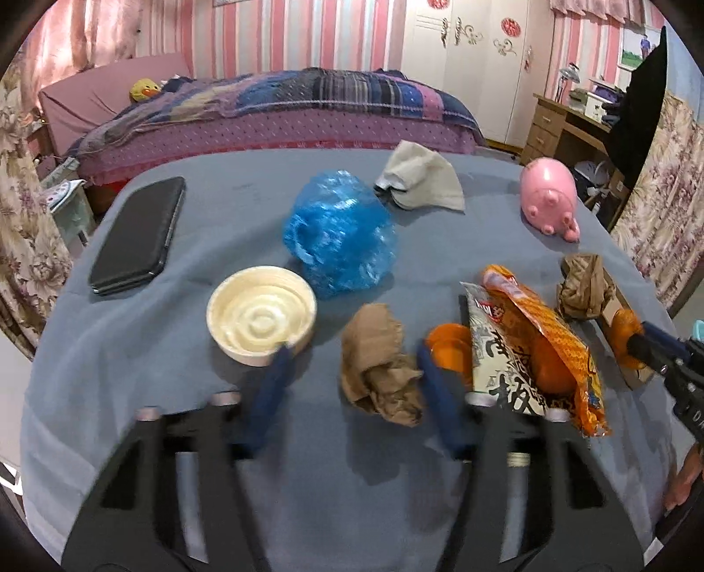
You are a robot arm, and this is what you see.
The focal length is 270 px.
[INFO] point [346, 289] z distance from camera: 6.6 inches
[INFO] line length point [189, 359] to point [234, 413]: 3.4 inches
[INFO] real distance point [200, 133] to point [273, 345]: 45.0 inches
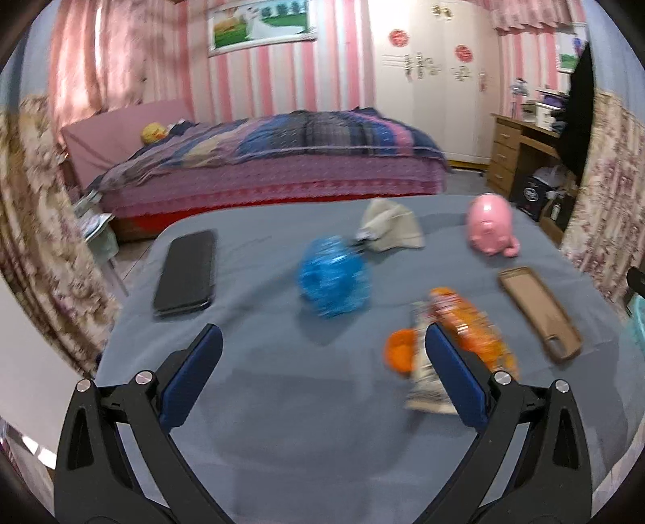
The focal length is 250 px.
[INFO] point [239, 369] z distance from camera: 7.7 inches
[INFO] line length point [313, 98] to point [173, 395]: 123.4 inches
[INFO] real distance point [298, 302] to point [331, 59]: 120.7 inches
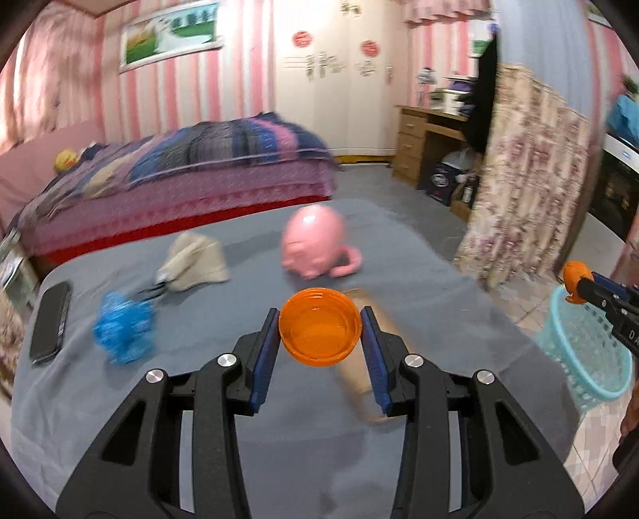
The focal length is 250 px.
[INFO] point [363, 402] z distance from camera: 7.1 inches
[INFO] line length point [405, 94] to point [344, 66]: 32.5 inches
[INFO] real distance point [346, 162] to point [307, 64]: 46.6 inches
